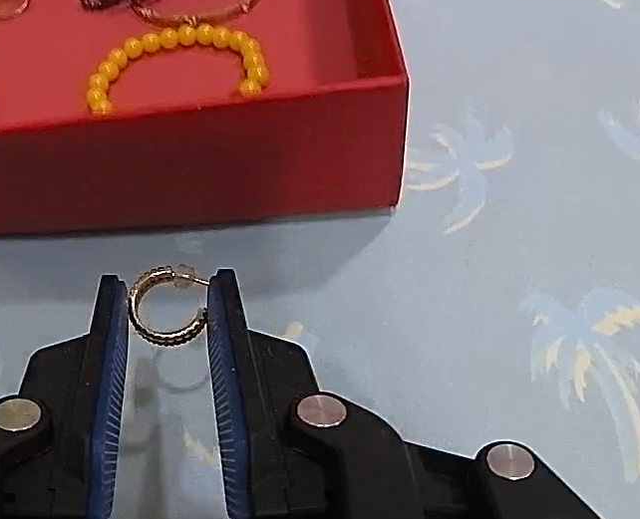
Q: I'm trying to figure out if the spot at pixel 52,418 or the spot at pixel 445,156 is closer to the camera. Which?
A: The spot at pixel 52,418.
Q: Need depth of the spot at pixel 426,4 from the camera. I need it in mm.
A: 229mm.
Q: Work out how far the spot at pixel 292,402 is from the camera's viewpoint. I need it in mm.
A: 88mm.
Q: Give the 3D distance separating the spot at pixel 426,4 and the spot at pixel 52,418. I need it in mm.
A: 210mm.
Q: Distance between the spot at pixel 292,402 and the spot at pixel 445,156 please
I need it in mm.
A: 122mm.
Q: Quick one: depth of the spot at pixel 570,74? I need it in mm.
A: 205mm.
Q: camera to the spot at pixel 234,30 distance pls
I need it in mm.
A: 225mm.
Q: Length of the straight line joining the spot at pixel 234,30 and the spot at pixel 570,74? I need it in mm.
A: 130mm.
